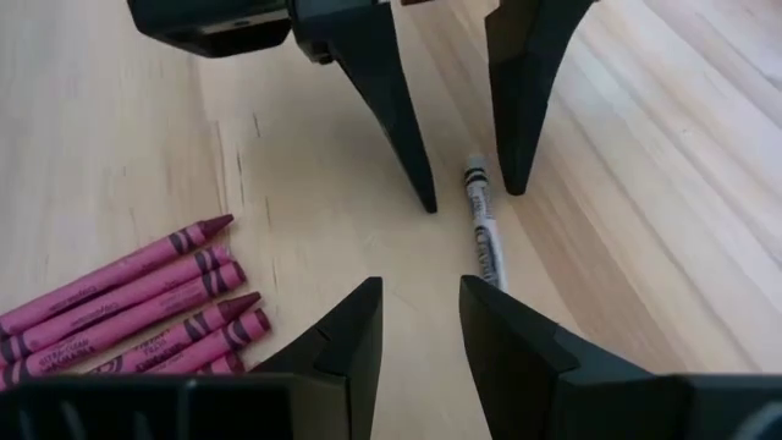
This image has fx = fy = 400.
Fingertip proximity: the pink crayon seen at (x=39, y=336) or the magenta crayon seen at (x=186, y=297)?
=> the magenta crayon
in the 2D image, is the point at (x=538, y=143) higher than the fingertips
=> yes
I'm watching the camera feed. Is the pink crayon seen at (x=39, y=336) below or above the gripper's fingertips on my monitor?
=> below
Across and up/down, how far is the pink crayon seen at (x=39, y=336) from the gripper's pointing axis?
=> 4.7 inches left, then 0.8 inches down
